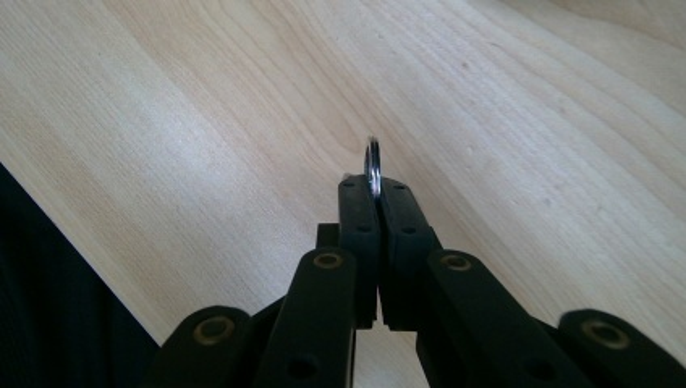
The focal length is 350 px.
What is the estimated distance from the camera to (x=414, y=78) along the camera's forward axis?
159 mm

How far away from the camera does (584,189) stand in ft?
0.505

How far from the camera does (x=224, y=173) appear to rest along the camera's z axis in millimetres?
165

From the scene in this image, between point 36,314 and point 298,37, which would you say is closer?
point 298,37

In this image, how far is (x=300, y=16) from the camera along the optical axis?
0.532 feet

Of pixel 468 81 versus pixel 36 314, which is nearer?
pixel 468 81

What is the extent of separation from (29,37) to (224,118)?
0.106m

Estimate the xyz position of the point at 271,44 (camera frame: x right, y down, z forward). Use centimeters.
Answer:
(-3.3, -7.0, 16.3)

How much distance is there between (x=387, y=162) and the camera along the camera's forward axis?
0.160 meters

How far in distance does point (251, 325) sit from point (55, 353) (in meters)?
0.200

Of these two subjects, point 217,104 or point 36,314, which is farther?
point 36,314

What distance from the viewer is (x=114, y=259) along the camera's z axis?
0.169 meters

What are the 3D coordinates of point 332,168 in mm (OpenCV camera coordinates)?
(-5, -11, 162)

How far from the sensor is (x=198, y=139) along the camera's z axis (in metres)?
0.166

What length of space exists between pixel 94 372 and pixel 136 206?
0.096 m

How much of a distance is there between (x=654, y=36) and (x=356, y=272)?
17.6cm

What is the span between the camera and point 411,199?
96 mm
